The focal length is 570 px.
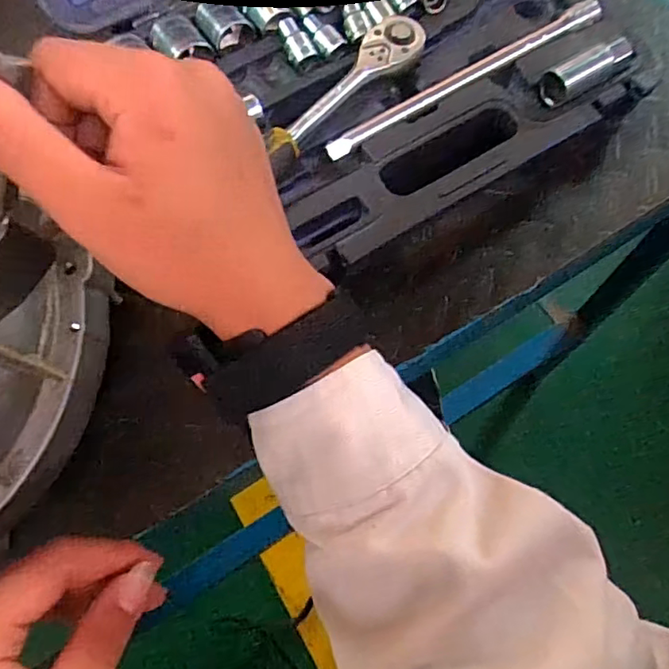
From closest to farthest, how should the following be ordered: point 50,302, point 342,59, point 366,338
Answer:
point 50,302 < point 366,338 < point 342,59

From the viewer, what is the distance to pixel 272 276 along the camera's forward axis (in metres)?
0.216

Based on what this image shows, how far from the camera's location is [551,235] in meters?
0.401

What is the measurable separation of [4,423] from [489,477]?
24.9 centimetres

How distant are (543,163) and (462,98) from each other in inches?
2.93

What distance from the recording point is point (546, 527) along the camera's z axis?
8.74 inches

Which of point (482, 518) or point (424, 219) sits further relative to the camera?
point (424, 219)

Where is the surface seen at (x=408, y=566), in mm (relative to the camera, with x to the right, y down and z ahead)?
(28, 88, 216)

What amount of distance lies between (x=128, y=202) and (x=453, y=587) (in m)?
0.179

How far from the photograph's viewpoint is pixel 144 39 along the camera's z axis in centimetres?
44.1

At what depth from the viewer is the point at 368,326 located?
0.373m

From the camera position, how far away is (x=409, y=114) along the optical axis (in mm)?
405

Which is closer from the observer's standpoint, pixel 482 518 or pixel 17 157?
pixel 17 157

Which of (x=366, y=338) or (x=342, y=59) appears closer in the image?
(x=366, y=338)

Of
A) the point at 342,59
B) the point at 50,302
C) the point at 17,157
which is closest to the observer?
the point at 17,157

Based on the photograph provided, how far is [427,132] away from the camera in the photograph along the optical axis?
398 mm

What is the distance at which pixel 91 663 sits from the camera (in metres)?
0.233

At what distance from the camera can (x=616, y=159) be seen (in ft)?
1.397

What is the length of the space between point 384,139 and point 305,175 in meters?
0.062

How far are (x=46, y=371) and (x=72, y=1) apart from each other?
0.989 ft

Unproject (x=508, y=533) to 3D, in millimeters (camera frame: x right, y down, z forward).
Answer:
(67, 77, 220)

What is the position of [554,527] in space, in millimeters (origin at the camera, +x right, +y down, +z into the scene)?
(85, 75, 222)

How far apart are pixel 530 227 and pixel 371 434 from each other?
0.805 ft
